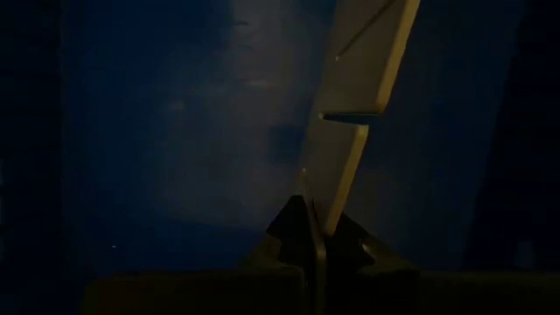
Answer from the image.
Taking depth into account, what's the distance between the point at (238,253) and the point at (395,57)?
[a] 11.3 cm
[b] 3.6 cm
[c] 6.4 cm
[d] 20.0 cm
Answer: [d] 20.0 cm
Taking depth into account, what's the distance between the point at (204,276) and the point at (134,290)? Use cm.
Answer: 0.9 cm
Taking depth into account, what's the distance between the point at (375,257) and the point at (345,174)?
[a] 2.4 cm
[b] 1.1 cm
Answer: [a] 2.4 cm
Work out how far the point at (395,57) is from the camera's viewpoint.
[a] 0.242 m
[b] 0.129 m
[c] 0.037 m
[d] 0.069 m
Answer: [d] 0.069 m
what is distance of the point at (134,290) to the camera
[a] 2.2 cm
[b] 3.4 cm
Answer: [b] 3.4 cm
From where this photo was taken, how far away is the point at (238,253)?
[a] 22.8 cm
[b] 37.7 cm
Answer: [a] 22.8 cm
